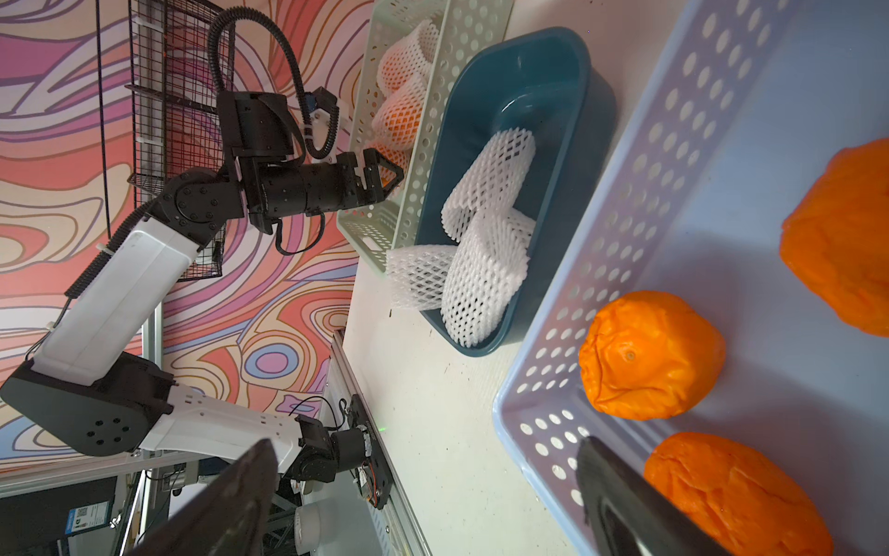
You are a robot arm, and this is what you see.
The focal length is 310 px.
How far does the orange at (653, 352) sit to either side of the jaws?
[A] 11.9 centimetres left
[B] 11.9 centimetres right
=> [B]
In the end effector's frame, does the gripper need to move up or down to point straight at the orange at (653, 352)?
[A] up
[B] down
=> [B]
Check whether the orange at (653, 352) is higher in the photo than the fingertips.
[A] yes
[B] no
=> [A]
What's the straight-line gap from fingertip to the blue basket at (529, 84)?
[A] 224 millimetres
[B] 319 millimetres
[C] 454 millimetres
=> [B]
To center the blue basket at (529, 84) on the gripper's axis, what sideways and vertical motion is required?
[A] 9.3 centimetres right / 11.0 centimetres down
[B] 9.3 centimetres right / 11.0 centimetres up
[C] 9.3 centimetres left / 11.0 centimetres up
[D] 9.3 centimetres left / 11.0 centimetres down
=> [B]
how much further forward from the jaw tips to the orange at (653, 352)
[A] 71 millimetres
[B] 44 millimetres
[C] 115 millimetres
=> [A]
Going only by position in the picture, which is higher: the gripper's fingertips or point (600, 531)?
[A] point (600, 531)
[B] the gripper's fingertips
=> [B]
